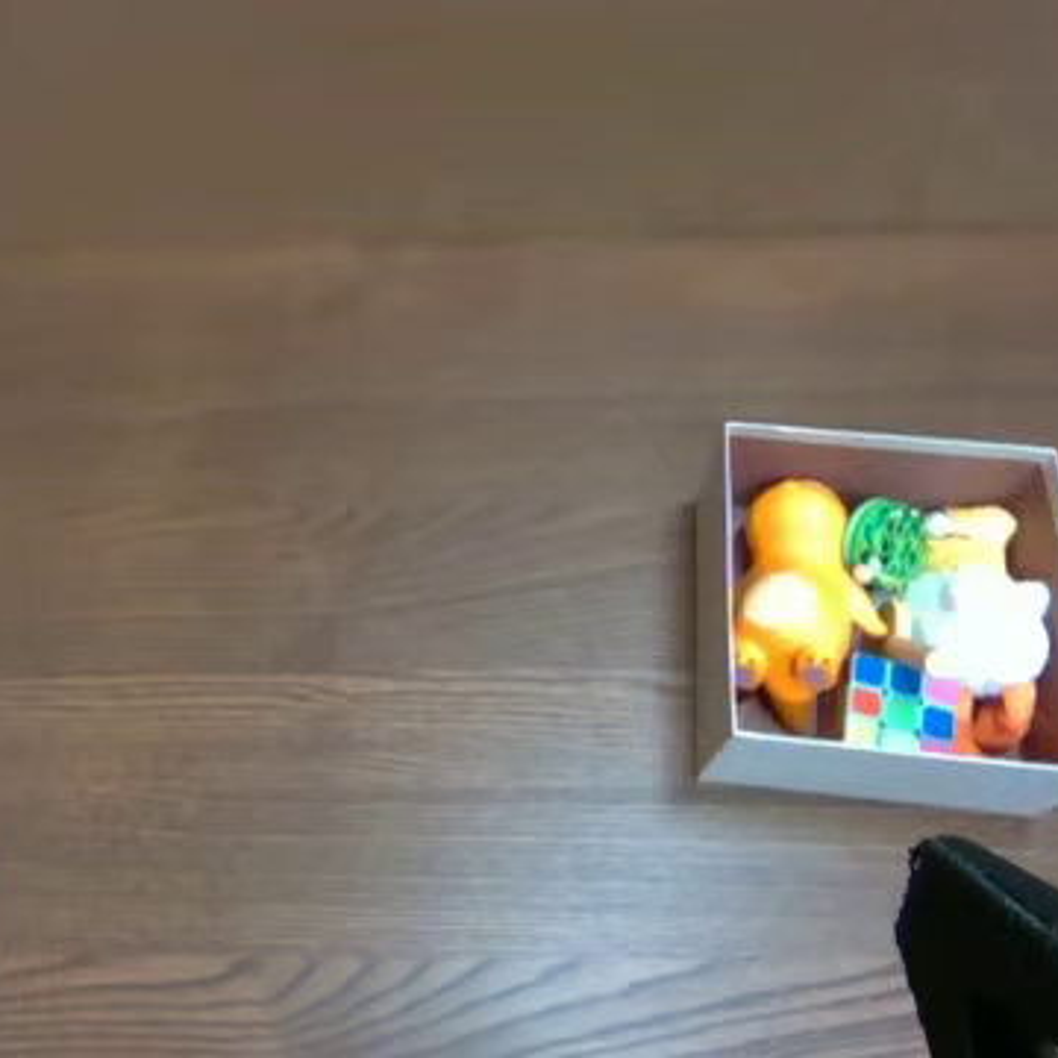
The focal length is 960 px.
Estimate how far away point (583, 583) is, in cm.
62.0
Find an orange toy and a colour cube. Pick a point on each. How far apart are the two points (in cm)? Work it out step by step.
Orange toy: pixel (803, 603), depth ≈ 53.2 cm
Colour cube: pixel (900, 703), depth ≈ 51.5 cm
Offset across the image ≈ 7.0 cm
Depth offset = 53.2 − 51.5 = 1.7 cm
Total distance = √(offset across the image² + depth offset²) = √(7.0² + 1.7²) = 7.2 cm
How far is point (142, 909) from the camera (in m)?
0.53
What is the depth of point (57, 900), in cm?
53.3
